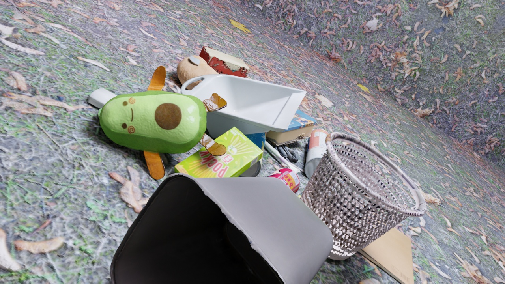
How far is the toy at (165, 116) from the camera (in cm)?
68.2
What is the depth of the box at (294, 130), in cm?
103.3
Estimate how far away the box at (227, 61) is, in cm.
122.7
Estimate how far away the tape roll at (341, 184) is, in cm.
101.6
